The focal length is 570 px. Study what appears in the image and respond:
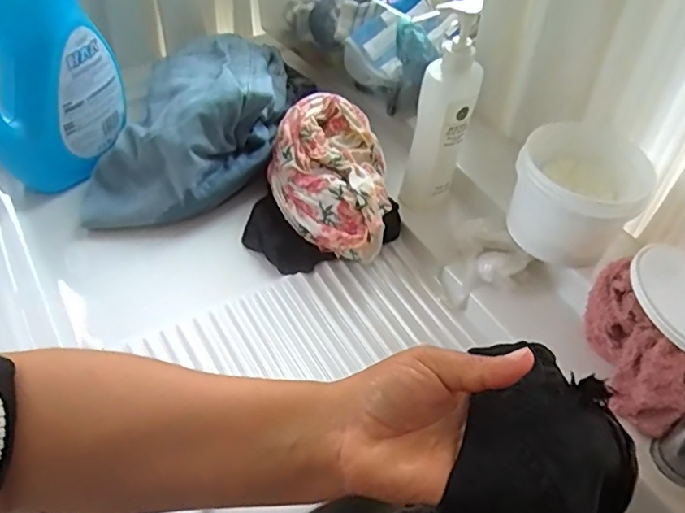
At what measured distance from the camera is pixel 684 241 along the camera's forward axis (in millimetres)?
571

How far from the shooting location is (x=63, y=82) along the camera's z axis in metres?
0.63

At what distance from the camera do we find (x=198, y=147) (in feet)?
2.03

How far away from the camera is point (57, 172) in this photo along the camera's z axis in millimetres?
699

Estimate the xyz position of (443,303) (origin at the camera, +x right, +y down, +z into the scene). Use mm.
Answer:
(109, 51, 615)

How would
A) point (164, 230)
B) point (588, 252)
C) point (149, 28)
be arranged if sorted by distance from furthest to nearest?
point (149, 28), point (164, 230), point (588, 252)

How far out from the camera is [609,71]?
57.4cm

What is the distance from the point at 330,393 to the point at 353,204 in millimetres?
307

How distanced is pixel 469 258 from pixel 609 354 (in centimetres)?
16.6

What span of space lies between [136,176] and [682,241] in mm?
582

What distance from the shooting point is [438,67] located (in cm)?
58.3

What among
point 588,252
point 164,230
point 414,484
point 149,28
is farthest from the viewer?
point 149,28

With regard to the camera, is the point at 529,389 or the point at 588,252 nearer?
the point at 529,389

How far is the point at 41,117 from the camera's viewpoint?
64.6 cm

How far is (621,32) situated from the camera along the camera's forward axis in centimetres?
54.7

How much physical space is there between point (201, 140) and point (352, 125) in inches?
6.61

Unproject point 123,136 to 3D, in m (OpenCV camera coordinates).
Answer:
(-0.256, -0.140, 0.666)

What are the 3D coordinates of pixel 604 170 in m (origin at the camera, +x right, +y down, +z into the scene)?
(0.281, -0.092, 0.610)

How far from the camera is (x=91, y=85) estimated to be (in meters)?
0.66

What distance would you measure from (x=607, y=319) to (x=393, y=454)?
342 millimetres

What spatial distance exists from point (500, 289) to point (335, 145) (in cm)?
24.1

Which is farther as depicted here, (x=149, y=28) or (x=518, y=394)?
(x=149, y=28)
